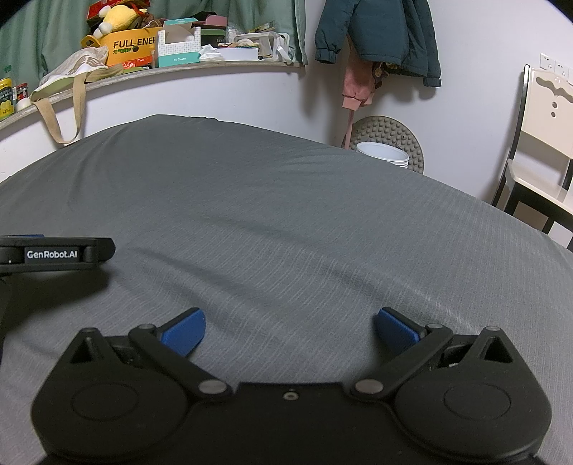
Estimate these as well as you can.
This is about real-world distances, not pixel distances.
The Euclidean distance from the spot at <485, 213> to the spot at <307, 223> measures 0.234 m.
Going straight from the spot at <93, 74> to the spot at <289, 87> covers 0.874 m.
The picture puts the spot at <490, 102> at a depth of 0.948 m.
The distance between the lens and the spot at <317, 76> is 1.204 m.
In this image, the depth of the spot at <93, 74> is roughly 0.484 m.
